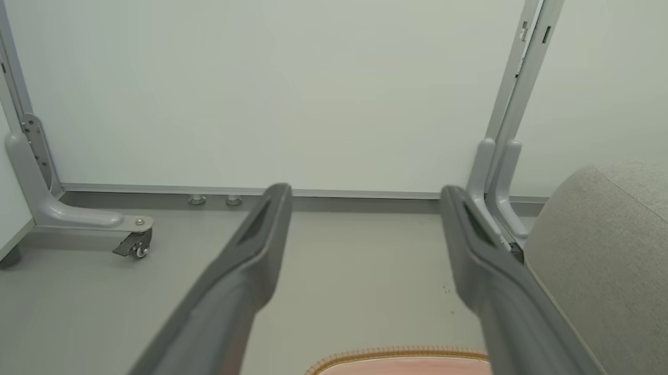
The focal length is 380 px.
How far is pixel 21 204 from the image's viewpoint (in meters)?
0.684

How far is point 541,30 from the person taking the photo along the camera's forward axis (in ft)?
2.412

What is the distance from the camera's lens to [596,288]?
1.679ft

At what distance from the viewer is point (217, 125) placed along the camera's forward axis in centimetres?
78.7

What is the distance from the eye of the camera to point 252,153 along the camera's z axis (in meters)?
0.829

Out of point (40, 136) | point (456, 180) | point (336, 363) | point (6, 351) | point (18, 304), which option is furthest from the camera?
point (456, 180)

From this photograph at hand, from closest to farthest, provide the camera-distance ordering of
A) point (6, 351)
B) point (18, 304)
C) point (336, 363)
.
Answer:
point (336, 363)
point (6, 351)
point (18, 304)

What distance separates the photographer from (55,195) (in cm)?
81.8

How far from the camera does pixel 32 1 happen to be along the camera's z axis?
63.6cm

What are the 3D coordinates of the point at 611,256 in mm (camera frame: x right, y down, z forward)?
(383, 96, 494)

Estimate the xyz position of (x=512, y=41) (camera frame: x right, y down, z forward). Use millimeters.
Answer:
(367, -301, 744)

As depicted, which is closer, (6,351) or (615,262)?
(615,262)

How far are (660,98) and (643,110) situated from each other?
1.80 inches

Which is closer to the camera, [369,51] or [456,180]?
[369,51]

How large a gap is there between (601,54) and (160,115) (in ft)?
3.074

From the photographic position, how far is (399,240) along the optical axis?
0.880 m

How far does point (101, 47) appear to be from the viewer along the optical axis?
2.249 ft

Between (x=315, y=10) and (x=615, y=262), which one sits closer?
(x=615, y=262)

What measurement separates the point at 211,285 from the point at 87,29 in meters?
0.781

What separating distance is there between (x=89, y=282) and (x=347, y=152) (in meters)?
0.563

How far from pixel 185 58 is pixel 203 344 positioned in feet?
2.442

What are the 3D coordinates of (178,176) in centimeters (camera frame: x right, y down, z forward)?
(-33.8, -2.5, 84.3)

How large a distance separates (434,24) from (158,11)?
508 mm
